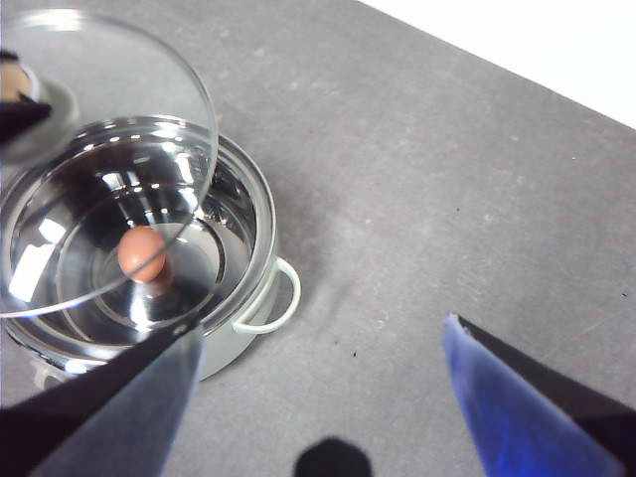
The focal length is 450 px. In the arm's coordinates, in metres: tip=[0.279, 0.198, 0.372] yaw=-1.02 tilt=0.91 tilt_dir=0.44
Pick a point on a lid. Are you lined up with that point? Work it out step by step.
Lid: at (95, 169)
Going straight down, the gripper lands at: (272, 446)
Offset right in the picture ≈ -0.187 m
Offset up in the picture ≈ 0.227 m
Picture right, in the arm's axes = (cos(yaw), sin(yaw)) = (cos(-1.02), sin(-1.02)) = (0.523, -0.852)
Picture up, in the arm's axes = (-sin(yaw), cos(yaw)) = (0.852, 0.523)
Move = offset right × picture right + offset up × picture up = -0.187 × (0.523, -0.852) + 0.227 × (0.852, 0.523) = (0.096, 0.278) m
Target = tip + move = (0.279, 0.198) + (0.096, 0.278) = (0.375, 0.476) m
Distance to move = √(0.096² + 0.278²) = 0.294 m
Lined up (within 0.02 m)? 0.294 ≥ 0.02, so no
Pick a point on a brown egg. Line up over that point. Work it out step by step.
Brown egg: at (142, 240)
Going straight down, the gripper lands at: (272, 446)
Offset right in the picture ≈ -0.136 m
Offset up in the picture ≈ 0.165 m
Picture right, in the arm's axes = (cos(yaw), sin(yaw)) = (cos(-1.02), sin(-1.02)) = (0.523, -0.852)
Picture up, in the arm's axes = (-sin(yaw), cos(yaw)) = (0.852, 0.523)
Move = offset right × picture right + offset up × picture up = -0.136 × (0.523, -0.852) + 0.165 × (0.852, 0.523) = (0.069, 0.202) m
Target = tip + move = (0.279, 0.198) + (0.069, 0.202) = (0.348, 0.400) m
Distance to move = √(0.069² + 0.202²) = 0.213 m
Already lined up (within 0.02 m)? 0.213 ≥ 0.02, so no
